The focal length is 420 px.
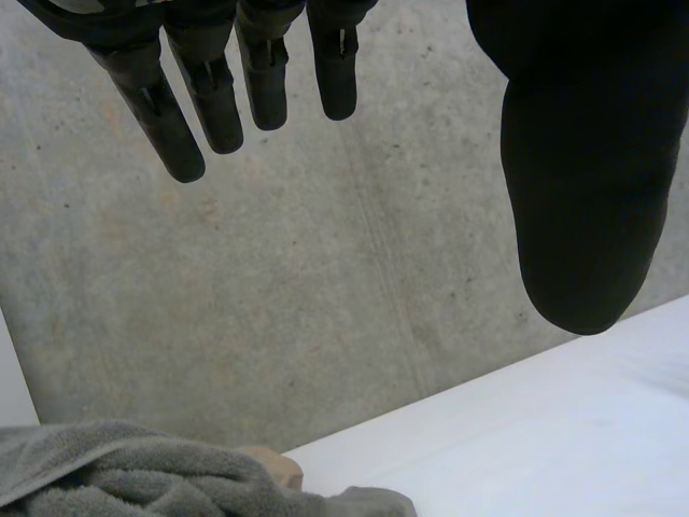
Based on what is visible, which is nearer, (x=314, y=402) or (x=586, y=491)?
(x=586, y=491)

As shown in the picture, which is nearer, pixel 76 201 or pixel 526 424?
pixel 526 424

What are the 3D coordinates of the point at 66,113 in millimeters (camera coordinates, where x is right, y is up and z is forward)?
(-417, 222, 625)

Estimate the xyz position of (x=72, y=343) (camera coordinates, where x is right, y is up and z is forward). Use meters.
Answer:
(-0.407, -0.121, 0.625)

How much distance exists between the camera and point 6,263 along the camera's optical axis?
0.610m

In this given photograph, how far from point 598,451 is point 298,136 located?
0.585 metres

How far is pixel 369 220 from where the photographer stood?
27.96 inches

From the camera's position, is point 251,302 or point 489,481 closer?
point 489,481

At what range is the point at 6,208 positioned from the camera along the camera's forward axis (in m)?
0.610

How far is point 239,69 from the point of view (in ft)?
2.203

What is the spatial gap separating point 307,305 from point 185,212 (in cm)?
24.0

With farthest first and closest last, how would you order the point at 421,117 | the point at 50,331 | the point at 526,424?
1. the point at 421,117
2. the point at 50,331
3. the point at 526,424

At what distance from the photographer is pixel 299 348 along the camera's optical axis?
687 mm

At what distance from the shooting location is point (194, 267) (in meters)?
0.658

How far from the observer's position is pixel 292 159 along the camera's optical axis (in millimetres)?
687

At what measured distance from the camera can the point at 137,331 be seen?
25.28 inches

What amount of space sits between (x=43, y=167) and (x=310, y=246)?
1.353 ft

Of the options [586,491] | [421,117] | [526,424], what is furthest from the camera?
[421,117]

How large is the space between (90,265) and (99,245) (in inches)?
1.30

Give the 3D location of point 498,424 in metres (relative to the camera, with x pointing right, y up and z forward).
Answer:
(0.202, -0.214, 0.554)

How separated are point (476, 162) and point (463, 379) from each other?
0.384 metres

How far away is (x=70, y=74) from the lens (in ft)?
2.056

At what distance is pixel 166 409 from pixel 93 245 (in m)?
0.275
